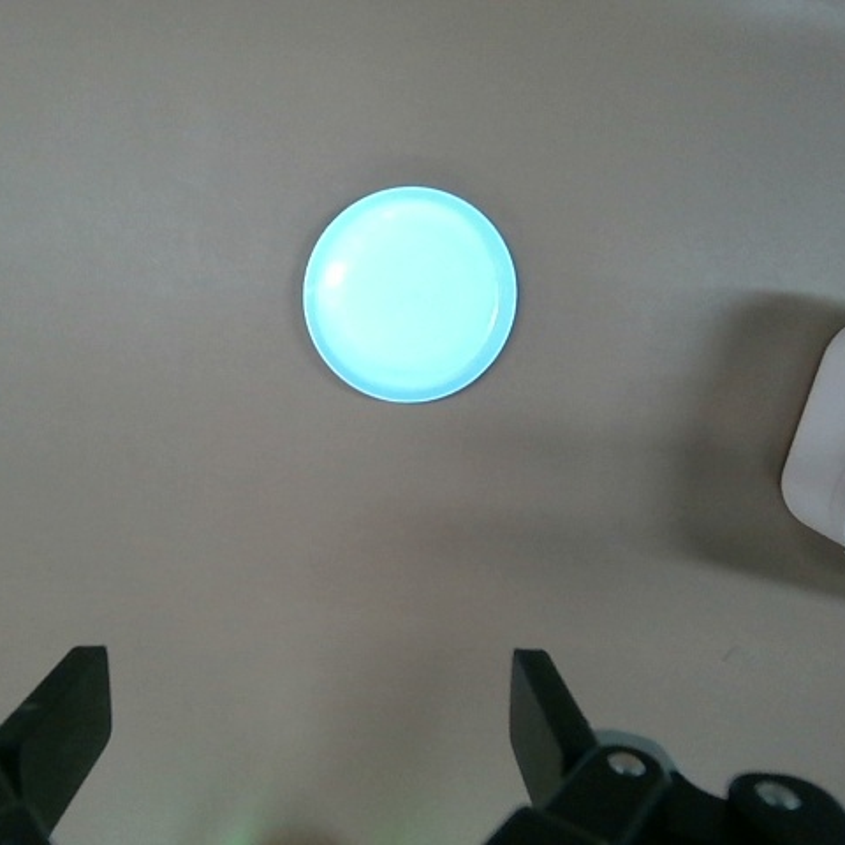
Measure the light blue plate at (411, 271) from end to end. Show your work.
Actual span ~ 18.6 cm
Opposite edges: (409, 187), (409, 402)
Span in the image = 402 - 187 = 215 px
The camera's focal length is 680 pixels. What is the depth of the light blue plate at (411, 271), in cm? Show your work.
Distance = focal length * actual span / span in the image = 680 * 18.6 / 215 = 58.8 cm
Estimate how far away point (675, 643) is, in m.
0.653
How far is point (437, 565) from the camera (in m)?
0.650
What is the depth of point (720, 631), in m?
0.649
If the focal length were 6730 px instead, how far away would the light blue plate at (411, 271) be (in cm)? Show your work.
Distance = focal length * actual span / span in the image = 6730 * 18.6 / 215 = 582.2 cm
